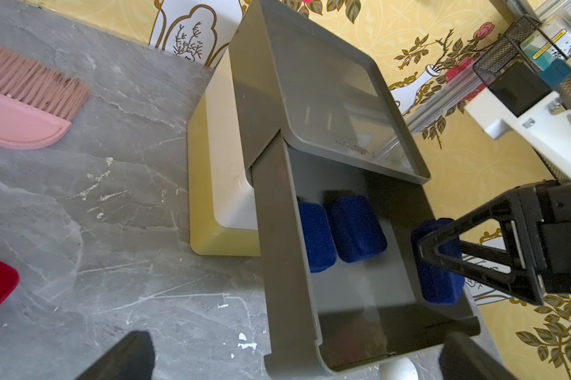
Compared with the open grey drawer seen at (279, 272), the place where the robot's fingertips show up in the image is lower.
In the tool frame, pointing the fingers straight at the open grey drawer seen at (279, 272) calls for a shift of 0.4 inches left and 2.6 inches down.
